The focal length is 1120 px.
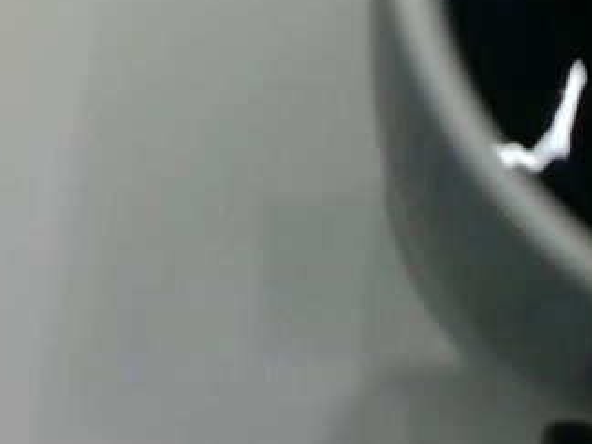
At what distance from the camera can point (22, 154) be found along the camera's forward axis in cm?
20.4

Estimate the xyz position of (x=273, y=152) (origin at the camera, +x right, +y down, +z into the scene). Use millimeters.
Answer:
(-4, -12, 192)

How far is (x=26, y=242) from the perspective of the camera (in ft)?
0.658

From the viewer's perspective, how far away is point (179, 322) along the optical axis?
0.190 metres

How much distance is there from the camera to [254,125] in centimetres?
19.3

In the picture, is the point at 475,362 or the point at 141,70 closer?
the point at 475,362

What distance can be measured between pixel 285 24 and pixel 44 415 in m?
0.078

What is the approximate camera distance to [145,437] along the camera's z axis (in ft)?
0.614

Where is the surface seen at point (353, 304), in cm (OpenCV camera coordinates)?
(0.9, 1.4, 18.4)

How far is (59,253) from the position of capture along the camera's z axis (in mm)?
199

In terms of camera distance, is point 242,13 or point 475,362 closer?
point 475,362

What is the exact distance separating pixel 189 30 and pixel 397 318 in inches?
2.53

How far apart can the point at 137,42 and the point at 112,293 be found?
45 millimetres

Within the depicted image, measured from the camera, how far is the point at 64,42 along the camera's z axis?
0.678 ft

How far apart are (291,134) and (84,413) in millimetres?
58

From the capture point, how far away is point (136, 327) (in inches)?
7.52

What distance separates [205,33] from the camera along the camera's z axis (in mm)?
201

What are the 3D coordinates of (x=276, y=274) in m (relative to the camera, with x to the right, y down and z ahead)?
(-0.003, 0.009, 0.188)

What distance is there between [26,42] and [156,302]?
0.179ft
